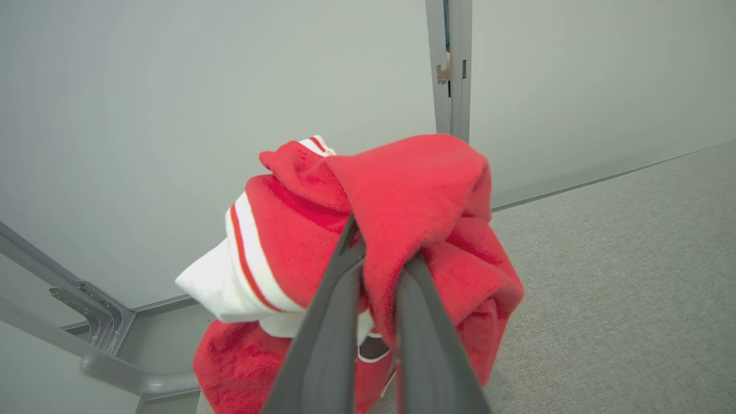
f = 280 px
In this photo, of the surface at 555,90 and the surface at 206,21, the one closer to the camera is the surface at 206,21.
Between the surface at 607,310 and the surface at 162,324, the one closer to the camera is the surface at 607,310.
The surface at 624,102 is at a depth of 63.7 cm.
Looking at the surface at 404,80 and the surface at 135,215, what sits nearer the lens is the surface at 404,80.
The direct distance between the surface at 206,21 and the surface at 624,102 works out to 88.1 cm.
